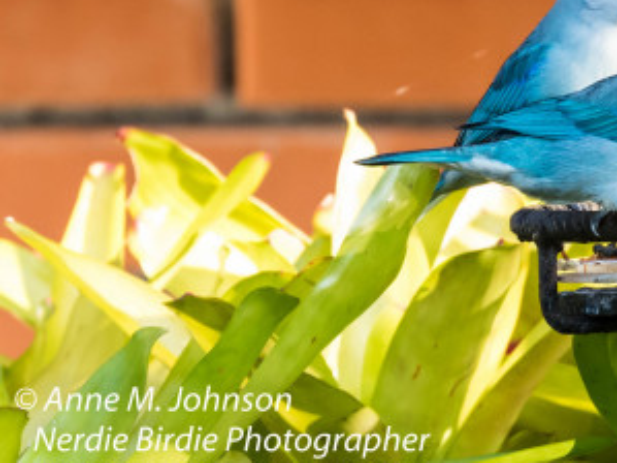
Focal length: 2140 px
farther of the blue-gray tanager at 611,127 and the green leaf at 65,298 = The green leaf
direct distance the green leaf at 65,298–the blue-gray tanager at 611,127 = 26.5 cm
